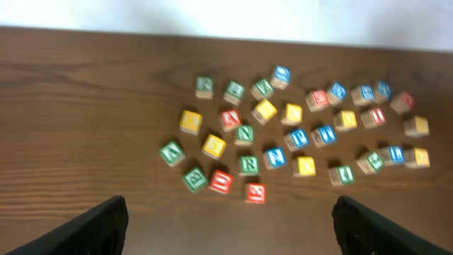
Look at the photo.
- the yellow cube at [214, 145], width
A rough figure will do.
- About 34 millimetres
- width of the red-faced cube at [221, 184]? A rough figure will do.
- About 35 millimetres
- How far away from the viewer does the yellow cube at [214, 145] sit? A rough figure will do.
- About 402 millimetres
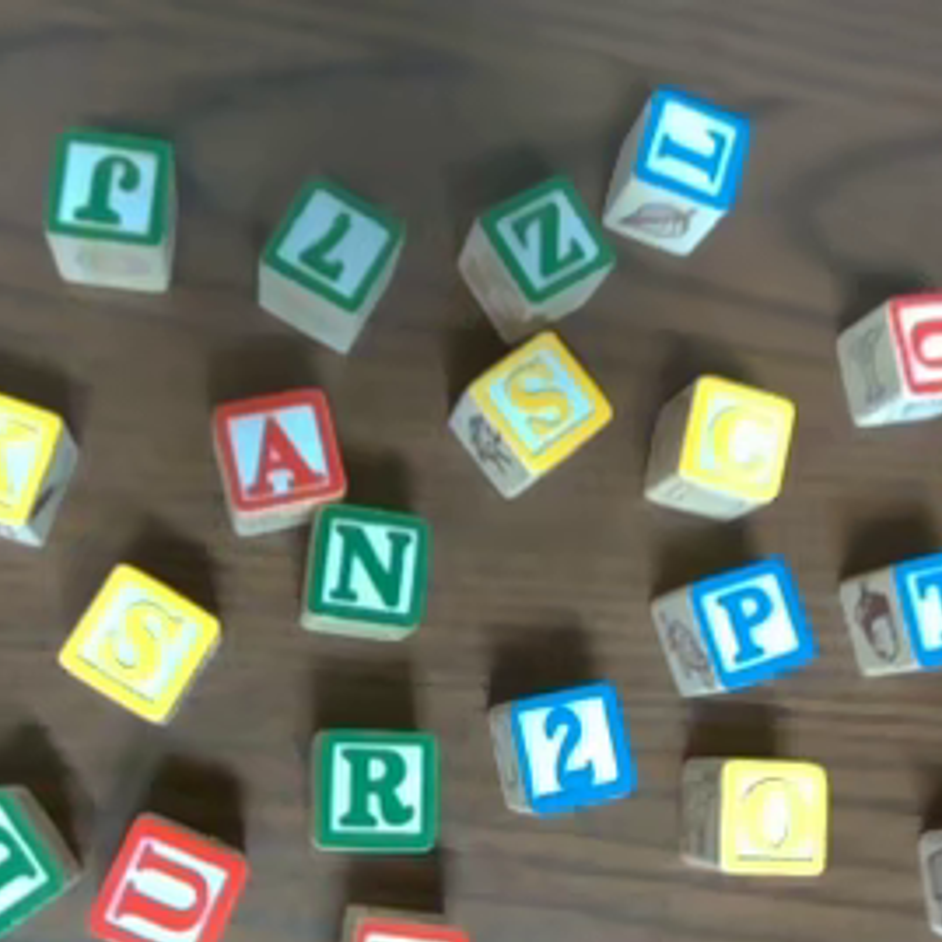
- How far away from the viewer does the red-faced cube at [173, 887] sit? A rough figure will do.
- About 277 millimetres
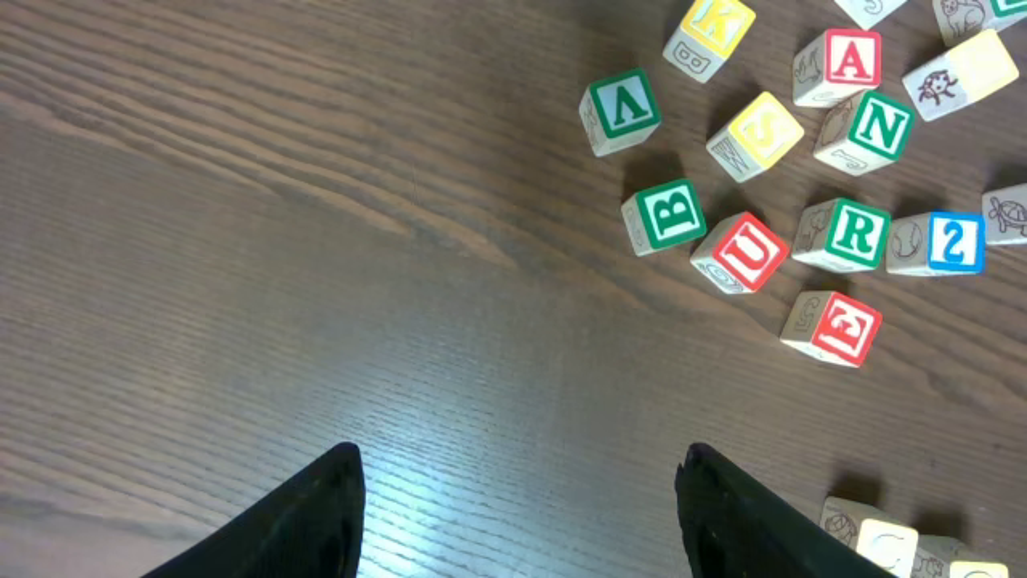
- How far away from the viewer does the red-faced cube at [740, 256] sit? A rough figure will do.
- About 259 millimetres
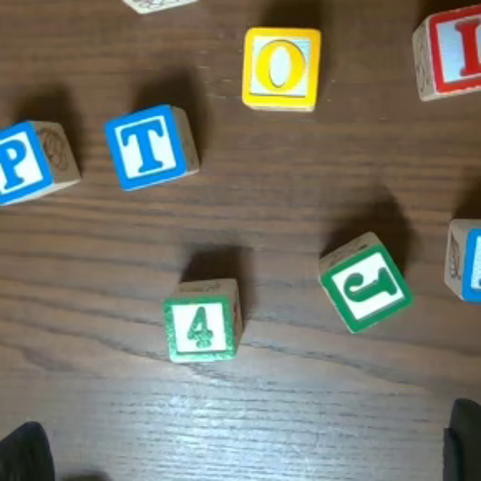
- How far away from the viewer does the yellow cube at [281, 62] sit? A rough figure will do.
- About 212 millimetres
